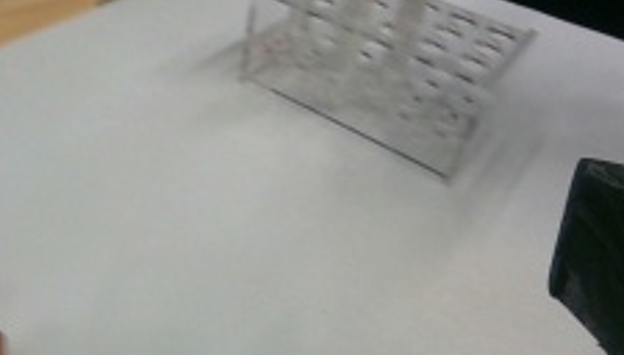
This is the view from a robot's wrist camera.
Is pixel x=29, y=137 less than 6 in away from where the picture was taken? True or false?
False.
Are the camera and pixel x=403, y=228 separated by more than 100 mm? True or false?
True.
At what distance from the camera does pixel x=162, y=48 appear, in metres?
About 0.427 m.
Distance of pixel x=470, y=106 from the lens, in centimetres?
About 34.3 cm.
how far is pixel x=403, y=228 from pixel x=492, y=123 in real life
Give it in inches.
About 5.4 in.
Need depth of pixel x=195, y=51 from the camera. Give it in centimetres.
About 43.4 cm.
